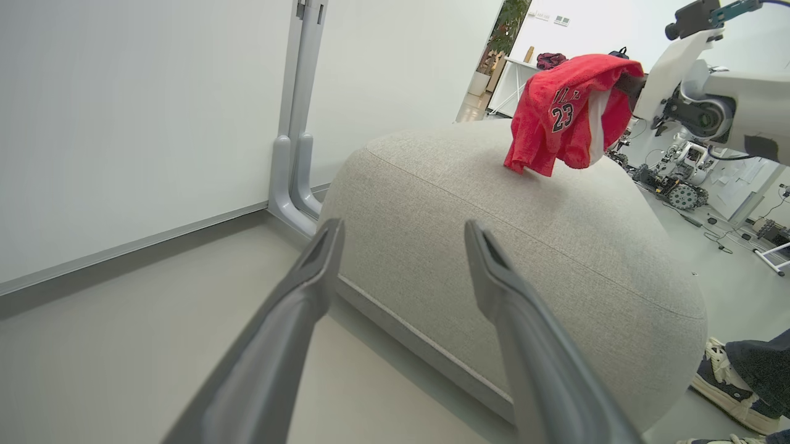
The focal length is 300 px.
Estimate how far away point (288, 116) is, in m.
0.643
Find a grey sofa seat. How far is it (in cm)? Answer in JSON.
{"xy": [524, 246], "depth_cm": 37.2}
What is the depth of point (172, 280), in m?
0.551
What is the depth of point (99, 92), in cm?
37.3
